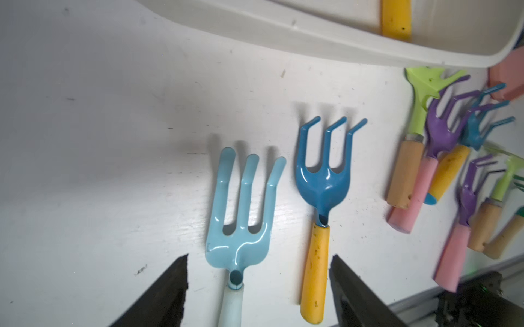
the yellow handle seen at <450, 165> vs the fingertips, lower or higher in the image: higher
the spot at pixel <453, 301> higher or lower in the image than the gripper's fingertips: lower
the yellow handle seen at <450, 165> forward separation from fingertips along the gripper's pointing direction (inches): 6.5
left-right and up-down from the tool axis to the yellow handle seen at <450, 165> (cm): 27.2 to the right; 3.6 down
